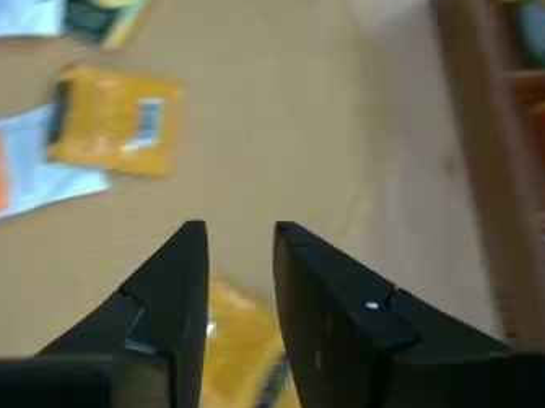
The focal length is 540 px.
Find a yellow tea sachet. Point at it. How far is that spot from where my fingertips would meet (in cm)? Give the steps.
Where the fingertips would meet: at (252, 254), depth ≈ 10.9 cm
Yellow tea sachet: at (117, 108), depth ≈ 33.3 cm
Ahead = object depth − fingertip depth = 33.3 − 10.9 = 22.4 cm
Right of the fingertips ≈ -6.2 cm
Down from the fingertips ≈ -5.3 cm
Distance = √(ahead² + right² + down²) = √(22.4² + (-6.2)² + (-5.3)²) = 23.8 cm
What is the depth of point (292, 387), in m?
0.28
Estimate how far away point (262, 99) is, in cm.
33.5
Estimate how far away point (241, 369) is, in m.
0.28
